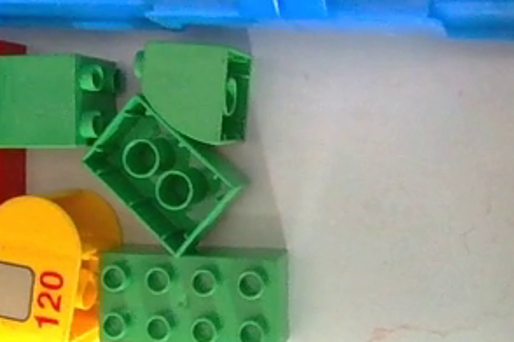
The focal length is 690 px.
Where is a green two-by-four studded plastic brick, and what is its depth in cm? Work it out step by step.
Location: (219, 300)
Edges: (100, 299), (287, 302)
Apparent span = √((287 - 100)² + (302 - 299)²) = 187 px
True span ≈ 6.4 cm
Distance = focal length · true span / apparent span = 690 · 6.4 / 187 = 23.6 cm
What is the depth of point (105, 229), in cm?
24.8
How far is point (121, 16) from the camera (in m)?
0.225
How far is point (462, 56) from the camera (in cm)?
23.0
